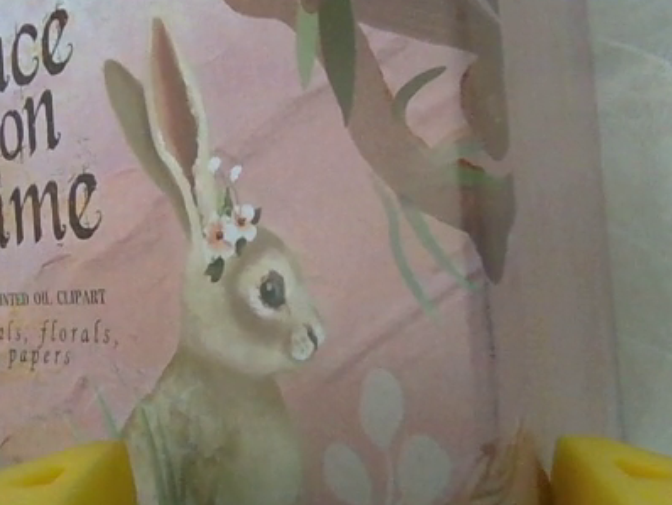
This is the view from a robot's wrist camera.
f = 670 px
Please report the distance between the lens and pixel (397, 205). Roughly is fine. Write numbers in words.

Seven centimetres

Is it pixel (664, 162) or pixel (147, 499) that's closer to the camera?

Pixel (147, 499)

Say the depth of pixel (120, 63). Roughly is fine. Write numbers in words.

Ten centimetres

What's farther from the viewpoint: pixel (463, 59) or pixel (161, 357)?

Pixel (161, 357)

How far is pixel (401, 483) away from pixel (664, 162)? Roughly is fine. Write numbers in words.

Ten centimetres

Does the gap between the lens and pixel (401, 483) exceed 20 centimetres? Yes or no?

No

